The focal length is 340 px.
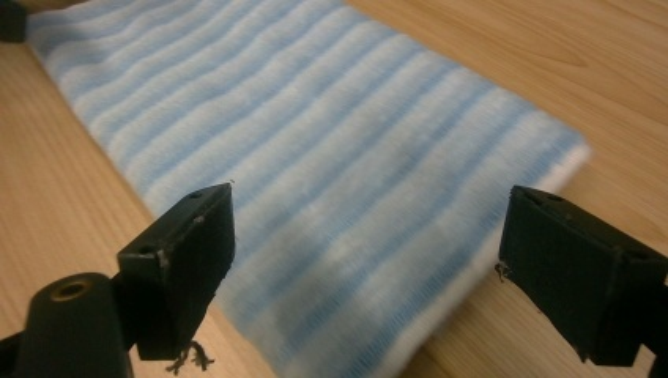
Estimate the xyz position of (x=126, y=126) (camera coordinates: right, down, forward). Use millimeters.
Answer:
(-100, -30, 165)

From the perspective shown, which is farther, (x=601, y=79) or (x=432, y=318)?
(x=601, y=79)

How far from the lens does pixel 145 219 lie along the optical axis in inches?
6.23

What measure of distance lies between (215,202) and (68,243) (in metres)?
0.12

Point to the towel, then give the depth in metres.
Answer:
(315, 158), 0.150 metres

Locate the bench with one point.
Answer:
(550, 71)

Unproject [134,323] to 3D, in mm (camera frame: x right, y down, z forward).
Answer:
(-38, 26, 65)

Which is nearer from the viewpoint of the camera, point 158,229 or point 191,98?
point 158,229

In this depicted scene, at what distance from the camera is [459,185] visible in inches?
5.30

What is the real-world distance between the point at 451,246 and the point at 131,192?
0.488 feet

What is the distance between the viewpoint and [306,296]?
127 millimetres

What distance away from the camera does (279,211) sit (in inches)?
5.57

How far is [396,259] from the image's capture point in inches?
5.03

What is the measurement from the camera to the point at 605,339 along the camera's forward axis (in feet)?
0.21

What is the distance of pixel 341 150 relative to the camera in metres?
0.15

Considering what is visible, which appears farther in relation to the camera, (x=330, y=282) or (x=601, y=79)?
(x=601, y=79)

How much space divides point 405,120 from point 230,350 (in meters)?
0.12

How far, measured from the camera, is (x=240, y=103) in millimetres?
169

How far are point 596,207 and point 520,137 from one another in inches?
1.71
